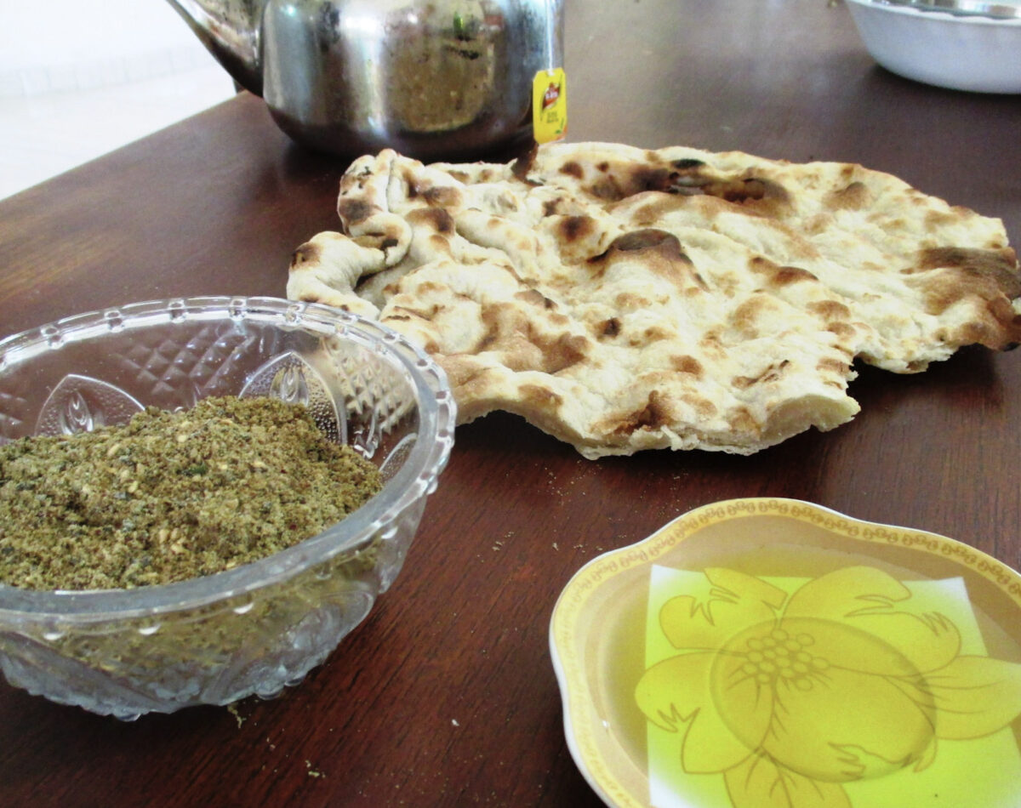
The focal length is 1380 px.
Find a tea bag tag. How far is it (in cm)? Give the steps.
Location: (550, 105)
Edge pixels: (548, 142), (551, 68)
Apparent size = sqrt((551 - 548)**2 + (142 - 68)**2) = 74 px
Real size ~ 3.2 cm
Distance from the camera = focal length * real size / apparent size = 1380 * 3.2 / 74 = 59.7 cm
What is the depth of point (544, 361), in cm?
45.9
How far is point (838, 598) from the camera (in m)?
0.389
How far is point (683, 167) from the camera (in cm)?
55.2
